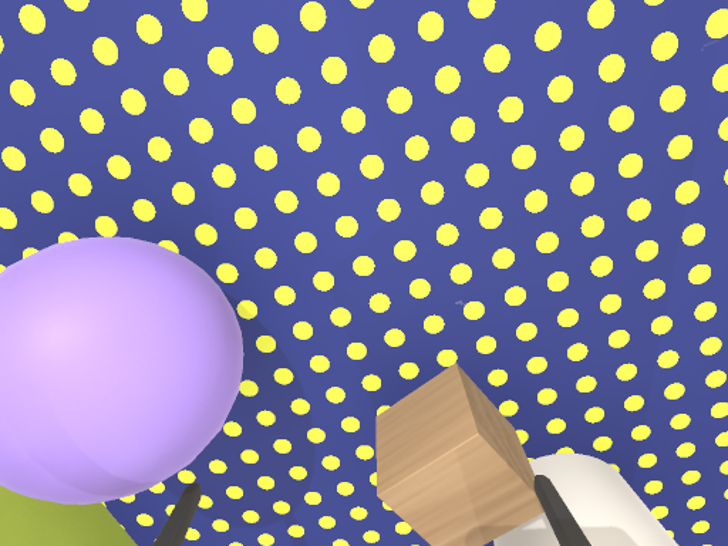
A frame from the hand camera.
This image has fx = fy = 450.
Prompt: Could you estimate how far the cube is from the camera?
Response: Around 115 millimeters

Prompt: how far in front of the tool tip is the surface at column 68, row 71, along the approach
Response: Around 37 millimeters

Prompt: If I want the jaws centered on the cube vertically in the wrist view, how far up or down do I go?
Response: 4 millimeters up

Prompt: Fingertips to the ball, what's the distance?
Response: Around 67 millimeters

